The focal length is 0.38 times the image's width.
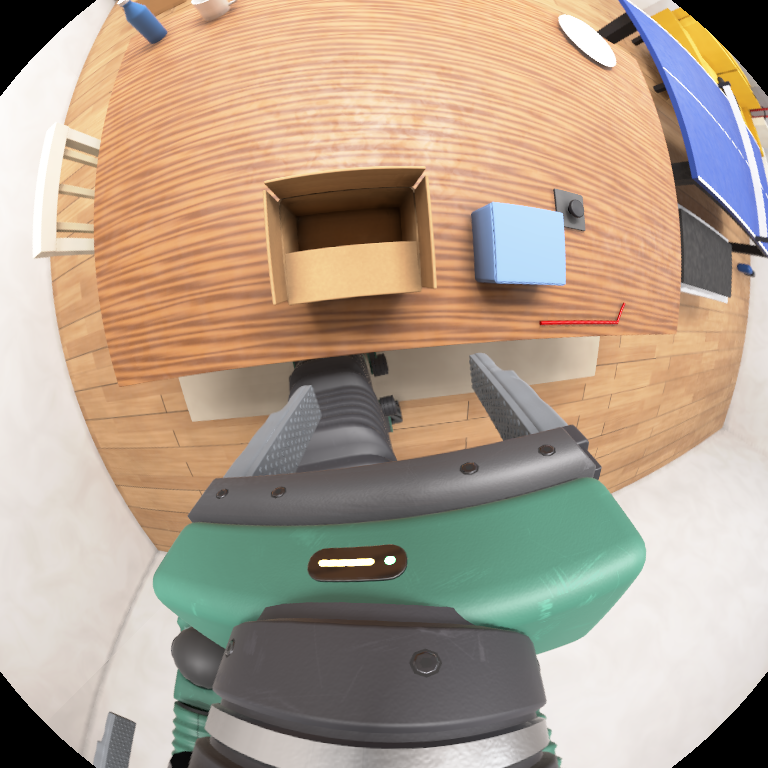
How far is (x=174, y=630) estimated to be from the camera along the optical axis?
1.156 meters

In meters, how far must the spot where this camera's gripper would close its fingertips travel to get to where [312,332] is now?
0.448

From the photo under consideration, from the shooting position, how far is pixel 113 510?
1453 millimetres

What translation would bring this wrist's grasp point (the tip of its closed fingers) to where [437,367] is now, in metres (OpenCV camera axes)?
(0.272, -0.087, 1.293)

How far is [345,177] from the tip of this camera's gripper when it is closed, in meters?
0.320

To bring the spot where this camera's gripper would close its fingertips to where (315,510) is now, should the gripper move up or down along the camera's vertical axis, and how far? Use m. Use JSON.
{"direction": "down", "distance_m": 0.028}

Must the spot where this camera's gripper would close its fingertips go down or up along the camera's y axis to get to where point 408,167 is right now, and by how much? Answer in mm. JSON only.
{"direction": "up", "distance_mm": 285}

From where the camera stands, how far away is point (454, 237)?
1.797ft

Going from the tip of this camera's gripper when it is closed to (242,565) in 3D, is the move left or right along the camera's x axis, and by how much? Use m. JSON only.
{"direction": "left", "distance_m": 0.035}

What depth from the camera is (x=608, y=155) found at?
1.537 ft

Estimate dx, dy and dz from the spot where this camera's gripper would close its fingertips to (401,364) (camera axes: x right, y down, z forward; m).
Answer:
(0.083, -0.100, 1.267)

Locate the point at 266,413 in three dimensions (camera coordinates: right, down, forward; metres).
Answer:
(-0.635, 0.160, 1.471)

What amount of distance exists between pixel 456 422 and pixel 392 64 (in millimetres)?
1620

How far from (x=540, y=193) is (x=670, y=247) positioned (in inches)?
25.42

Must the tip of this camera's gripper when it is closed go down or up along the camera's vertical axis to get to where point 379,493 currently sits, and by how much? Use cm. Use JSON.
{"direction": "down", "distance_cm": 2.4}

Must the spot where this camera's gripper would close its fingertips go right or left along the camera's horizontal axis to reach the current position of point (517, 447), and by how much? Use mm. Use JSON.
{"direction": "right", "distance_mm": 29}

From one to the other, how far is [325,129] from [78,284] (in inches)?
76.71

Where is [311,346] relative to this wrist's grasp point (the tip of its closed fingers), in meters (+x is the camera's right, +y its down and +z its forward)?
(-0.160, -0.082, 0.415)

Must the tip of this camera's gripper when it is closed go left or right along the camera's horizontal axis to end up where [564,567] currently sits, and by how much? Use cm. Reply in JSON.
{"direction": "right", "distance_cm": 2.4}

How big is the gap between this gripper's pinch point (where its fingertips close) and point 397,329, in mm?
439
